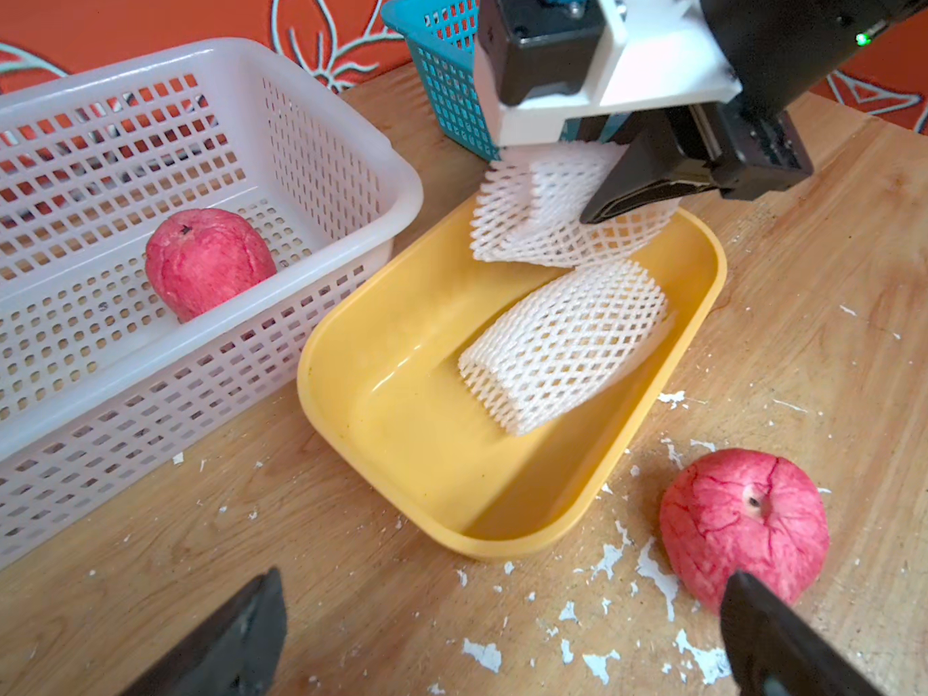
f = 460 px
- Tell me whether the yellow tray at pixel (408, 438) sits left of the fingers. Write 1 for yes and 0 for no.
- 1
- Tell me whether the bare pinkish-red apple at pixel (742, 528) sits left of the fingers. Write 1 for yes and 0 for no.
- 0
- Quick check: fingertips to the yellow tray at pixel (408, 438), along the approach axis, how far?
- roughly 15.5 cm
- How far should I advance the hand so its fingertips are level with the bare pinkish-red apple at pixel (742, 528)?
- roughly 7.3 cm
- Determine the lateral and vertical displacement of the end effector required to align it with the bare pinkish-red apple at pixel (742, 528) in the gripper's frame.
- right by 9.9 cm and down by 6.3 cm
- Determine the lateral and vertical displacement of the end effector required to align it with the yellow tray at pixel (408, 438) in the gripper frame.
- left by 5.7 cm and down by 8.5 cm
